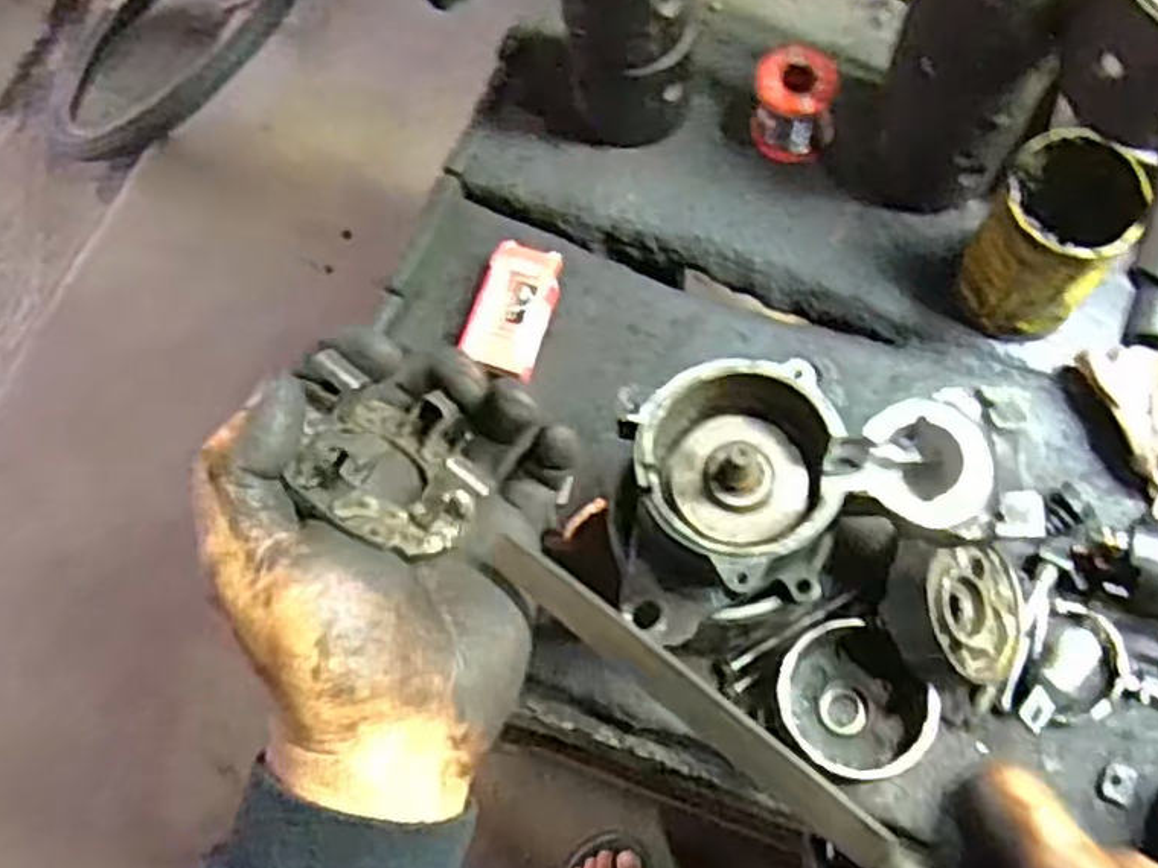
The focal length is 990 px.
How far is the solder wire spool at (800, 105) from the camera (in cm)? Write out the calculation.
Opposite edges: (795, 44), (795, 164)
Physical size ≈ 7.7 cm
Apparent size = 164 − 44 = 120 px
Depth = focal length × physical size ÷ apparent size = 990 × 7.7 ÷ 120 = 63.5 cm
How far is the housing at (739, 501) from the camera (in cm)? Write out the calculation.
Opposite edges: (690, 368), (689, 642)
Physical size ≈ 12.5 cm
Apparent size = √((690 − 689)² + (642 − 368)²) = 274 px
Depth = focal length × physical size ÷ apparent size = 990 × 12.5 ÷ 274 = 45.2 cm
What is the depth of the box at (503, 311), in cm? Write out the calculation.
Opposite edges: (534, 248), (490, 371)
Physical size ≈ 8.1 cm
Apparent size = √((534 − 490)² + (371 − 248)²) = 131 px
Depth = focal length × physical size ÷ apparent size = 990 × 8.1 ÷ 131 = 61.2 cm
